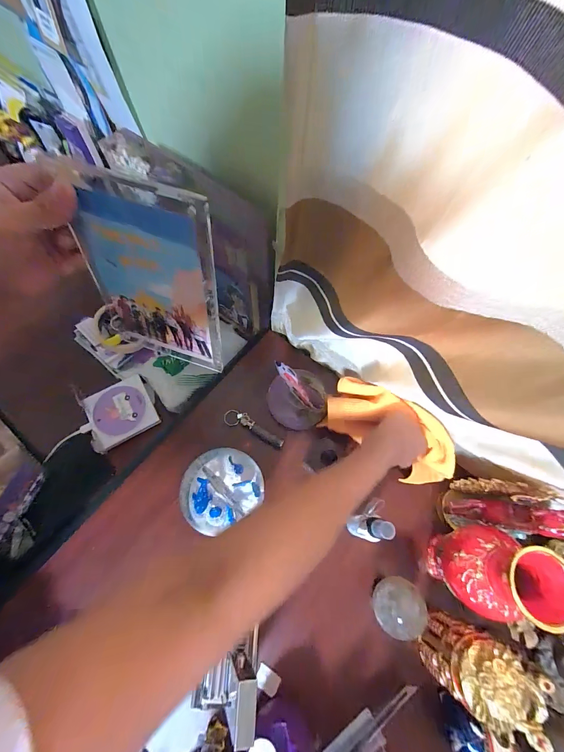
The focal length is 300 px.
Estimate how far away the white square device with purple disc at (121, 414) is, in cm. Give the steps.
Edges: (88, 429), (150, 398)
Real size ≈ 11.7 cm
Size in pixels = sqrt((150 - 88)^2 + (429 - 398)^2) = 69 px
Distance = focal length * real size / size in pixels = 300 * 11.7 / 69 = 50.9 cm
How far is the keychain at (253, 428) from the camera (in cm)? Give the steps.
Edges: (224, 414), (283, 443)
Real size ≈ 10.1 cm
Size in pixels = sqrt((283 - 224)^2 + (443 - 414)^2) = 66 px
Distance = focal length * real size / size in pixels = 300 * 10.1 / 66 = 45.9 cm
